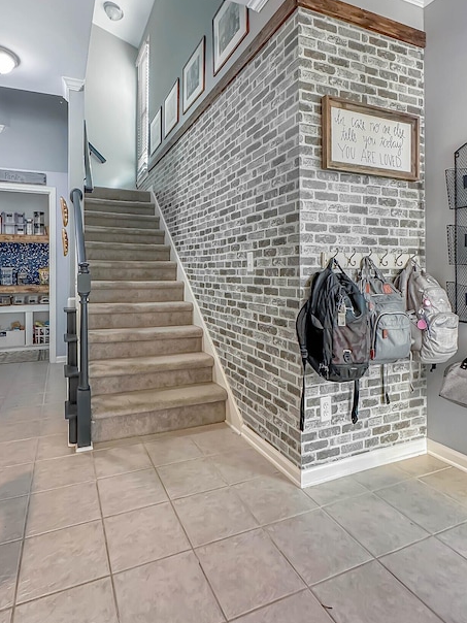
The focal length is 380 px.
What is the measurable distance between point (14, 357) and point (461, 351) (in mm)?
4981

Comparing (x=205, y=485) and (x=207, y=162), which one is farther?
(x=207, y=162)

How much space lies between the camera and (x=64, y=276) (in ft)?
15.2

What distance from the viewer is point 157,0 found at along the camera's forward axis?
15.6ft

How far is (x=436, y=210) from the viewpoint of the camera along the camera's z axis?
2353 mm

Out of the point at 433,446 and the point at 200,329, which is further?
the point at 200,329

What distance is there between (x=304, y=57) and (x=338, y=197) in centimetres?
77

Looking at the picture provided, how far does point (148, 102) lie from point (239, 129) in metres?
3.45

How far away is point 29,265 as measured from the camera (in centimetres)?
559

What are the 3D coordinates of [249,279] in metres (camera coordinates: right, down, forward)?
(0.10, -0.23, 2.56)

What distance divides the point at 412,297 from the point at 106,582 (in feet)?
6.54

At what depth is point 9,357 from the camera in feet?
16.3

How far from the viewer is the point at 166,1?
4310 millimetres

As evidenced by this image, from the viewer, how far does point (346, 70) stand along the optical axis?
2063 mm

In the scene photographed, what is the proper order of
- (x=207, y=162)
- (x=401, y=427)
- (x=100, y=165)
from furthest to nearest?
(x=100, y=165) → (x=207, y=162) → (x=401, y=427)

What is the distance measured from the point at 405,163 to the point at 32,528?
272 centimetres

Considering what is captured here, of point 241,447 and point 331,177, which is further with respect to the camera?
point 241,447

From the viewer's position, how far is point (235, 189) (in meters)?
2.68

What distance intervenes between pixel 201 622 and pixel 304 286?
4.70ft

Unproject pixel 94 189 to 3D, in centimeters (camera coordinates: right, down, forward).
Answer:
(-189, -166, 490)

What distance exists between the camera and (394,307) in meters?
2.17

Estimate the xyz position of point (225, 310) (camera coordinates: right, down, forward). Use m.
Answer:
(-0.07, -0.02, 2.95)

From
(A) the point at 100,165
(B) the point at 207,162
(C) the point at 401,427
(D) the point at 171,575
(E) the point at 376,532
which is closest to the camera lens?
(D) the point at 171,575
